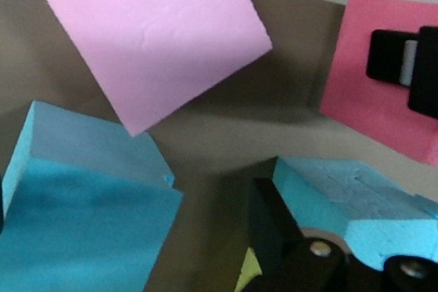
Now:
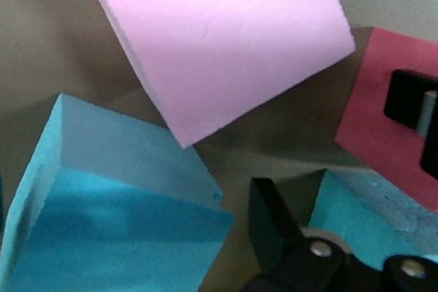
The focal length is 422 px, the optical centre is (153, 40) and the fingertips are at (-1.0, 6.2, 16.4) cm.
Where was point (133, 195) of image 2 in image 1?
[93, 178]
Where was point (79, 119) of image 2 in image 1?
[49, 121]
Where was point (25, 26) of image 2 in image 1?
out of view
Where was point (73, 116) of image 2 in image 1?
[44, 119]
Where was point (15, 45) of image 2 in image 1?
out of view
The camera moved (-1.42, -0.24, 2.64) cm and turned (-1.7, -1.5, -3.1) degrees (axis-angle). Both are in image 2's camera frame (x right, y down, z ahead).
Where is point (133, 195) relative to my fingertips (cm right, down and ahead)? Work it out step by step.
In image 1: (93, 178)
Lens distortion: small
Corrected for the turn = (93, 178) rotated by (1.7, 1.5, 3.1) degrees = (98, 161)
Disparity in x = 98 − 133 = -35 px
Pixels from centre = 98 − 153 = -55 px
Depth = (focal length × move right − pixels from centre × move ahead) ÷ disparity = (422 × (-1.42) − (-55) × 2.64) ÷ (-35) = (-599.24 − (-145.2)) ÷ (-35) = -454.04 ÷ (-35) = 13.0 cm
Right of the camera = (x − centre x) × depth ÷ focal length = (133 − 153) × 13.0 ÷ 422 = -0.6 cm
Down from the camera = (y − centre y) × depth ÷ focal length = (195 − 40) × 13.0 ÷ 422 = 4.8 cm
From the fingertips = (right, down, depth) − fingertips = (-0.6, 4.8, 13.0) − (-1.0, 6.2, 16.4) = (0.4, -1.4, -3.4) cm
Would closing now pinch that exact spot? maybe
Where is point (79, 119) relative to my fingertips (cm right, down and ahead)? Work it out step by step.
In image 1: (49, 121)
Lens distortion: small
Corrected for the turn = (49, 121) rotated by (1.7, 1.5, 3.1) degrees = (57, 102)
Disparity in x = 57 − 79 = -22 px
Pixels from centre = 57 − 153 = -96 px
Depth = (focal length × move right − pixels from centre × move ahead) ÷ disparity = (422 × (-1.42) − (-96) × 2.64) ÷ (-22) = (-599.24 − (-253.44)) ÷ (-22) = -345.8 ÷ (-22) = 15.7 cm
Right of the camera = (x − centre x) × depth ÷ focal length = (79 − 153) × 15.7 ÷ 422 = -2.8 cm
Down from the camera = (y − centre y) × depth ÷ focal length = (119 − 40) × 15.7 ÷ 422 = 2.9 cm
From the fingertips = (right, down, depth) − fingertips = (-2.8, 2.9, 15.7) − (-1.0, 6.2, 16.4) = (-1.8, -3.3, -0.7) cm
Would closing now pinch that exact spot? no
